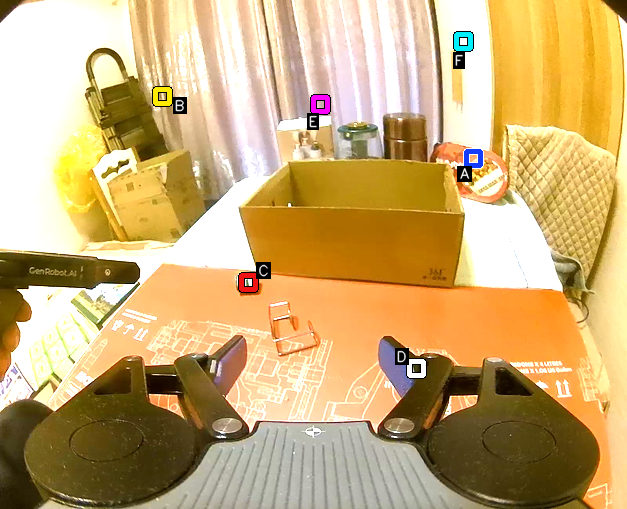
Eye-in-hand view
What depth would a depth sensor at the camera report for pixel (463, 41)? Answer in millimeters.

661 mm

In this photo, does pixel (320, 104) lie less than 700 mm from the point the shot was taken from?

Nope

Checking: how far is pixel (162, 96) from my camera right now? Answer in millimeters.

1534 mm

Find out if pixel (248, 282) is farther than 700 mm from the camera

Nope

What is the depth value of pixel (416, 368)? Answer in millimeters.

88 mm

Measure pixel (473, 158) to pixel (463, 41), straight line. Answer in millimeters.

536 mm

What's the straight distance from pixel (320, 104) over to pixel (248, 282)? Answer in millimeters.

1327 mm

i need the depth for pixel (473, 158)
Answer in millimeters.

581 mm

